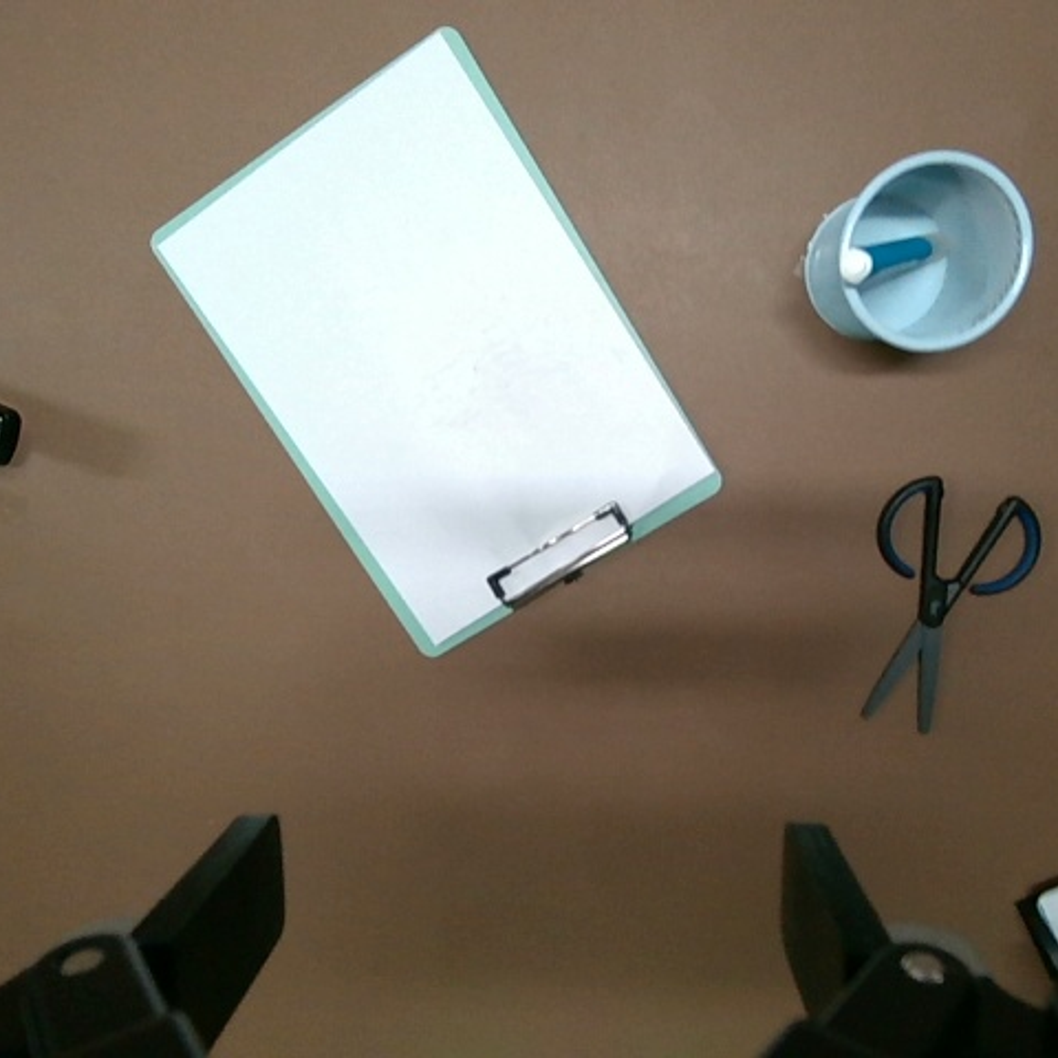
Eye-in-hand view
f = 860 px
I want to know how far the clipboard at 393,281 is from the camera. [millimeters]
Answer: Around 506 millimeters
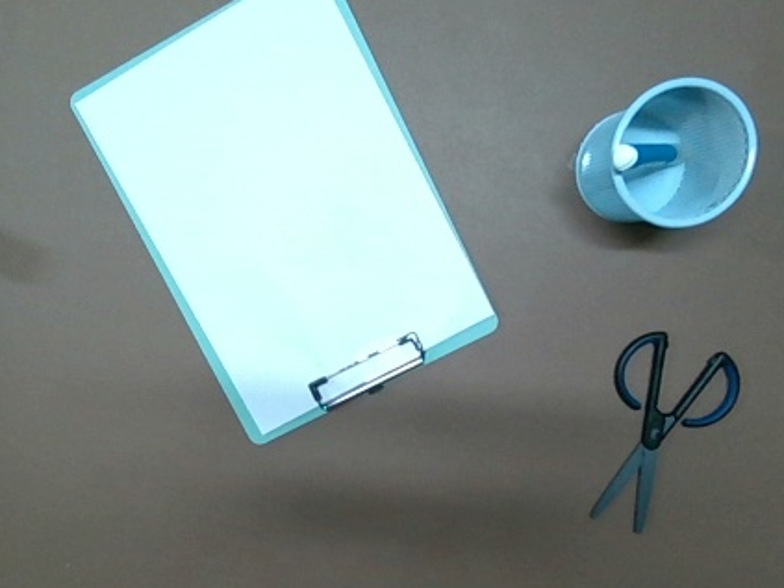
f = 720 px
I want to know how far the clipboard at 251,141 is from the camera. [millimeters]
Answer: Around 548 millimeters
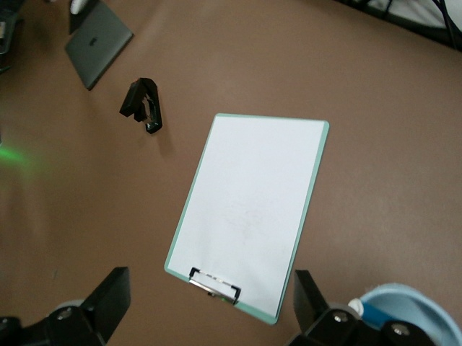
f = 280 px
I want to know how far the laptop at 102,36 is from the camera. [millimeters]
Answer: Around 870 millimeters
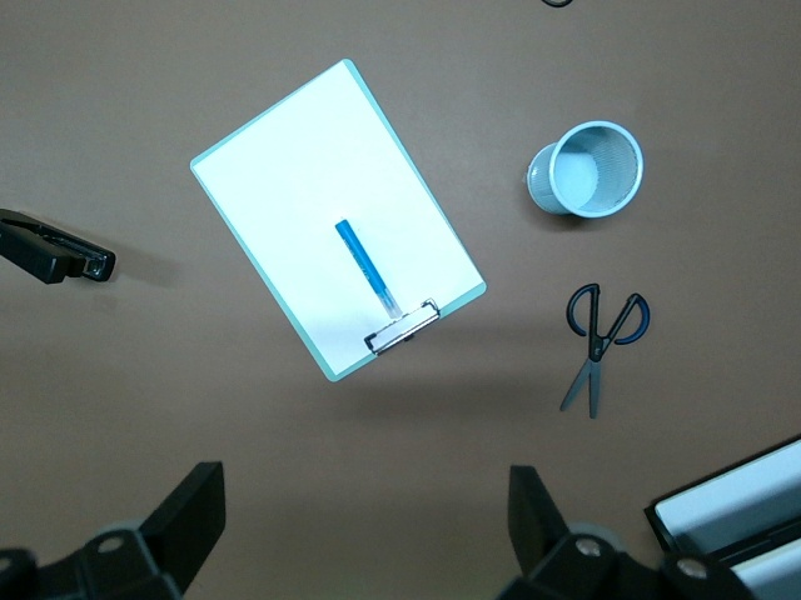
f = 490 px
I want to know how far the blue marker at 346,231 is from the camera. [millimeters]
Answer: Around 550 millimeters
